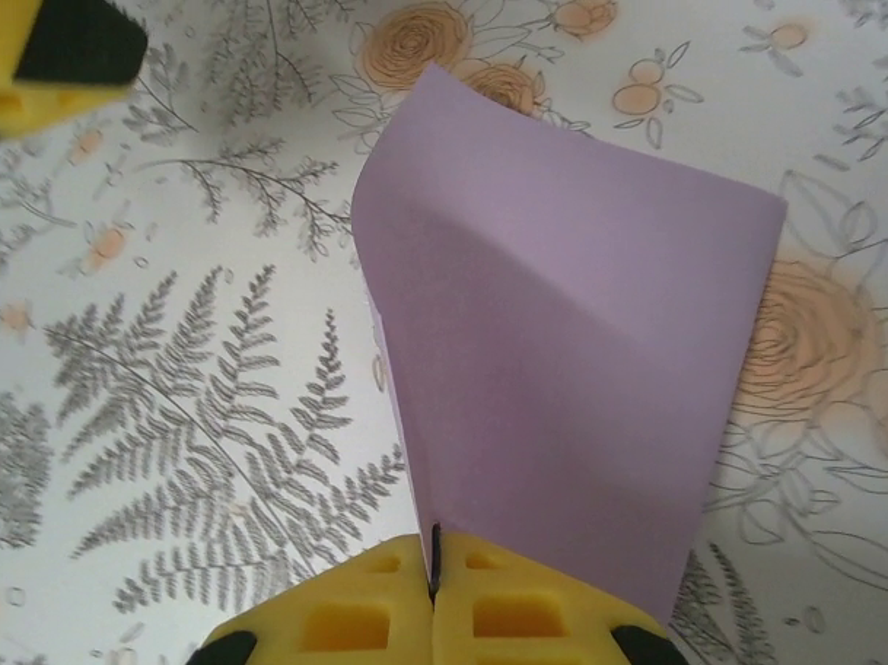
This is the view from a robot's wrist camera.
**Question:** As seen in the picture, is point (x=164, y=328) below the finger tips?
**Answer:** no

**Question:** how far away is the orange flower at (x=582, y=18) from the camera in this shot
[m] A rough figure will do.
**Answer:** 0.18

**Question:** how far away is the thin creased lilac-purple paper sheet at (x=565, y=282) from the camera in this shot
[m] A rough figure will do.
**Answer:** 0.15

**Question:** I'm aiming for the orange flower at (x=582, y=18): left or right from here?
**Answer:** right

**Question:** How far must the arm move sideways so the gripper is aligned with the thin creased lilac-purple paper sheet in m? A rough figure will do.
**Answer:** 0.04 right

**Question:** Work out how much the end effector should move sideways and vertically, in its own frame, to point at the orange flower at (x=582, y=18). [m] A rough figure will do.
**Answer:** 0.05 right, then 0.09 up

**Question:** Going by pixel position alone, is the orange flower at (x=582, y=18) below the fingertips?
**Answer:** no

